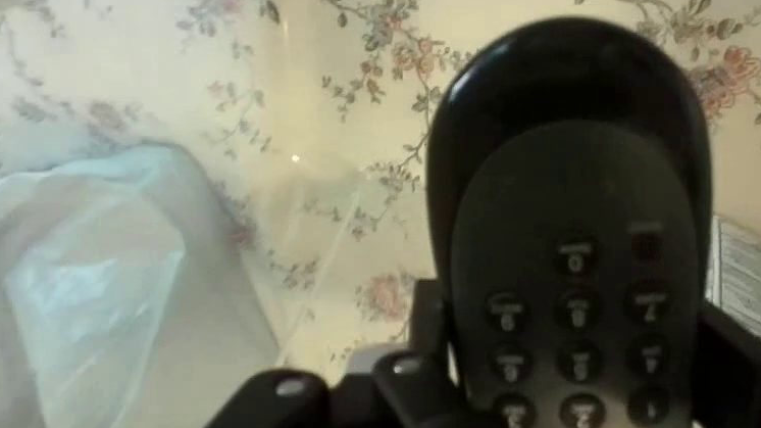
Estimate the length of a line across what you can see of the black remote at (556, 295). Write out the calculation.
Physical span ≈ 4.8 cm
Edge pixels: (446, 288), (699, 306)
Span in the image = √((699 − 446)² + (306 − 288)²) = 254 px
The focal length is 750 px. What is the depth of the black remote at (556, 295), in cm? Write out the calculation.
Depth = focal length × physical span / span in the image = 750 × 4.8 / 254 = 14.2 cm
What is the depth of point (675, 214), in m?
0.138
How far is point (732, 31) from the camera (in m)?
0.363
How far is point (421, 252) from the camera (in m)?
0.493
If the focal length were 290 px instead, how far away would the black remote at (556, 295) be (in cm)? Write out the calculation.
Depth = focal length × physical span / span in the image = 290 × 4.8 / 254 = 5.5 cm
